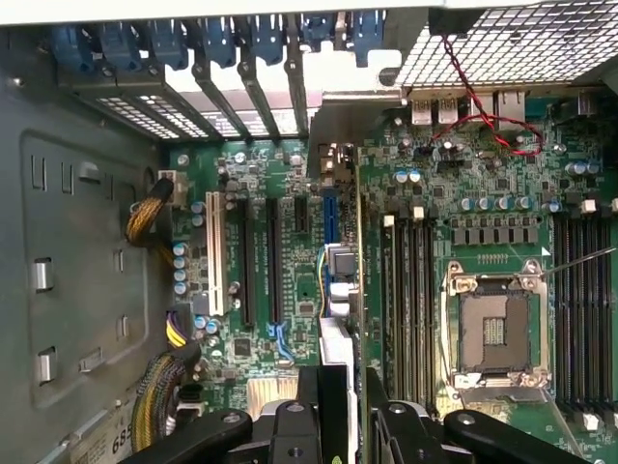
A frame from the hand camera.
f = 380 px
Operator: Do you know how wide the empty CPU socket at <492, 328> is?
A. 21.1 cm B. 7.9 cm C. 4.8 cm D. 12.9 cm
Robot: C
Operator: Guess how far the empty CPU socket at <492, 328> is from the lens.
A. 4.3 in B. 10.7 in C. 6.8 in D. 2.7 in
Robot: B
